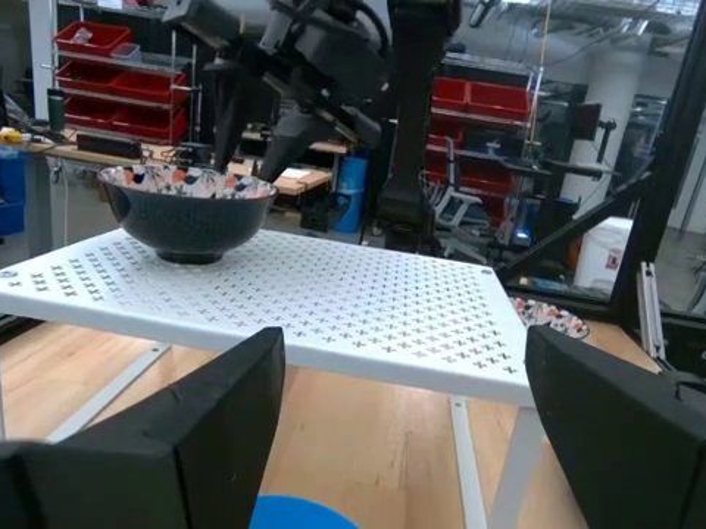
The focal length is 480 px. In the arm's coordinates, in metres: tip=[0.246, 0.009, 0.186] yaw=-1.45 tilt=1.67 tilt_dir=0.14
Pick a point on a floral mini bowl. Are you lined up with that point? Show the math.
Floral mini bowl: at (187, 206)
Going straight down, the gripper lands: below the picture
Error right in the picture ≈ -0.120 m
Error up in the picture ≈ 0.188 m
Picture right, in the arm's axes = (cos(yaw), sin(yaw)) = (cos(-1.45), sin(-1.45)) = (0.121, -0.993)
Picture up, in the arm's axes = (-sin(yaw), cos(yaw)) = (0.993, 0.121)
Move = error right × picture right + error up × picture up = -0.120 × (0.121, -0.993) + 0.188 × (0.993, 0.121) = (0.172, 0.142) m
Target = tip + move = (0.246, 0.009) + (0.172, 0.142) = (0.418, 0.151) m
Length of the move = √(0.172² + 0.142²) = 0.223 m
Lined up (within 0.02 m)? 0.223 ≥ 0.02, so no
